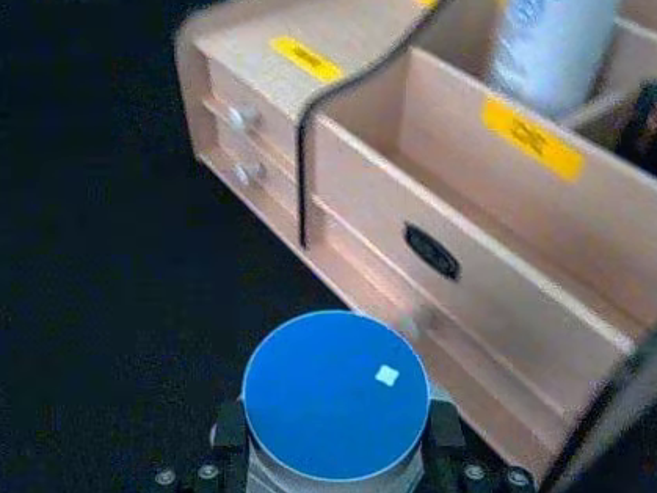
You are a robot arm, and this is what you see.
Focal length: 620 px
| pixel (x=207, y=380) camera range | 28 centimeters |
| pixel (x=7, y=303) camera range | 31 centimeters |
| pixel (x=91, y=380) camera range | 28 centimeters |
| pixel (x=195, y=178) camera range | 38 centimeters |
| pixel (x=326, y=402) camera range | 15 centimeters |
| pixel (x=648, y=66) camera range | 26 centimeters |
